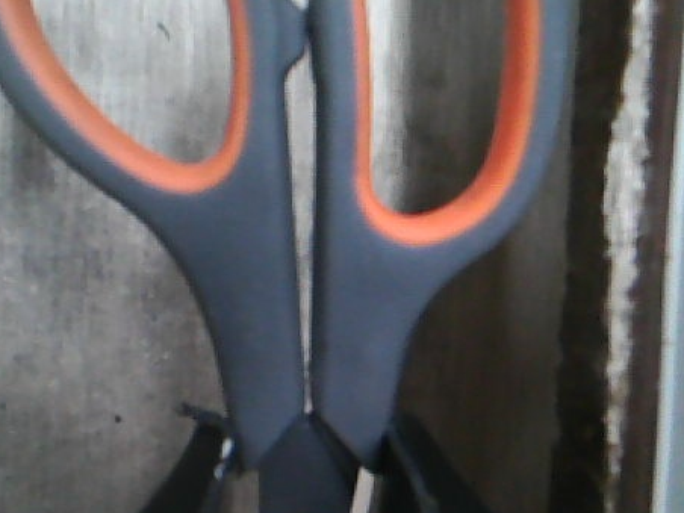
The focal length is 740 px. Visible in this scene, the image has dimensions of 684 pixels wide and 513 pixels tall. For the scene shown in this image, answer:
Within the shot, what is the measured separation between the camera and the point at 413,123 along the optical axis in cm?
19.7

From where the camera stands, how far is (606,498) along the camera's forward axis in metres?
0.117

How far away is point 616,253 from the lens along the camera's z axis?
4.71 inches

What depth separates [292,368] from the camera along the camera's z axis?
0.110 meters

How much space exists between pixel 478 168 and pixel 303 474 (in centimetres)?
11.8

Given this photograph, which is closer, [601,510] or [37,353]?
[601,510]

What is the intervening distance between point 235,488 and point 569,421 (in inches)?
2.25

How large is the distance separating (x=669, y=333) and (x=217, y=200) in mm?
73

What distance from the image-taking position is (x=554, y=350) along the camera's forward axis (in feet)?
0.416

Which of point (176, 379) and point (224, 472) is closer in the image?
point (224, 472)

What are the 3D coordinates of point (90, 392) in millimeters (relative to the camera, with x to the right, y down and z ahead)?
(-55, 30, 159)

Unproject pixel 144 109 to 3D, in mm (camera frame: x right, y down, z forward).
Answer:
(-43, -32, 162)

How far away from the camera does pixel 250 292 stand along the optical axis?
4.18 inches

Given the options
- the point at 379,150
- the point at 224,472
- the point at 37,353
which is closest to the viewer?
the point at 224,472

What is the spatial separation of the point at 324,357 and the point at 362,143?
3.2cm

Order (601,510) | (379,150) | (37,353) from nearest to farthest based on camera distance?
(601,510) < (37,353) < (379,150)

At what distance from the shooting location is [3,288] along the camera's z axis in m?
0.149

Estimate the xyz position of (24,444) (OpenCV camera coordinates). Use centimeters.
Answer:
(-6.7, 4.0, 15.3)

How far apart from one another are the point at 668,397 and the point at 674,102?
0.150ft

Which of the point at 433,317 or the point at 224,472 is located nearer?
the point at 224,472

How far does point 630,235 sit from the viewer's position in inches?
4.71

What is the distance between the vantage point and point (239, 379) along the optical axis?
0.109m

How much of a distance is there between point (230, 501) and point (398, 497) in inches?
0.84
